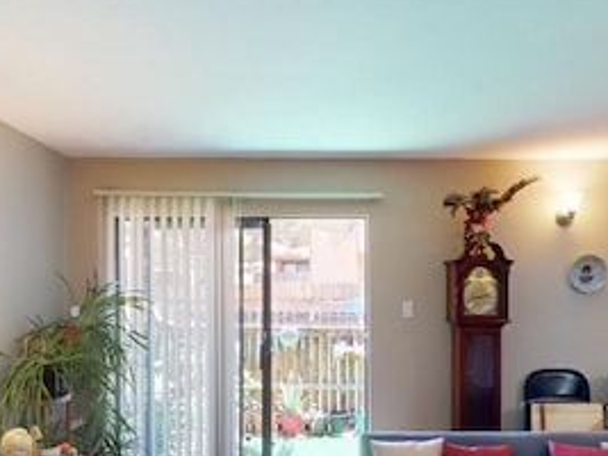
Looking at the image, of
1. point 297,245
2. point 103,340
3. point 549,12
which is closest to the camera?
point 549,12

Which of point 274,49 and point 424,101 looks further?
point 424,101

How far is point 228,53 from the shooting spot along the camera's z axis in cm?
228

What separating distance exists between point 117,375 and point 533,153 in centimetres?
317

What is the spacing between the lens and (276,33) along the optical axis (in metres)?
2.10

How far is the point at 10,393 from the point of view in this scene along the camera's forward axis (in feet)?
9.39

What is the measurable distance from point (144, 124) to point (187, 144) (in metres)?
0.49

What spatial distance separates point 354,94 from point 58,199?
7.46ft

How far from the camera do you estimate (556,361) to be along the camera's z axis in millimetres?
3929

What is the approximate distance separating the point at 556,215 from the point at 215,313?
2516 mm

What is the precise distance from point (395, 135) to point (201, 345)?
190 cm

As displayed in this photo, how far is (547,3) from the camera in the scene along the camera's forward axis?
1916 mm

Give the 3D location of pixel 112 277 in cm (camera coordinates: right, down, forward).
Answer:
(-135, 36, 393)

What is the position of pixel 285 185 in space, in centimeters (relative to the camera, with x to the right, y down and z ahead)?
(-13, -28, 403)

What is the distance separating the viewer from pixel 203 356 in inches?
151

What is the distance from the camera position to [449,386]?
12.9 feet

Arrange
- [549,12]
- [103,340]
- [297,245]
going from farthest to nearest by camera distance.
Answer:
[297,245] > [103,340] > [549,12]

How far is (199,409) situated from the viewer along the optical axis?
3785 millimetres

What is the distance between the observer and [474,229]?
12.4 ft

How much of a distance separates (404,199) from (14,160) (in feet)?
8.27

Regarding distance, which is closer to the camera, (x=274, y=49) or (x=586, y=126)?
(x=274, y=49)

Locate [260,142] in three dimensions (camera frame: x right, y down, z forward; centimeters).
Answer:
(-27, -52, 363)
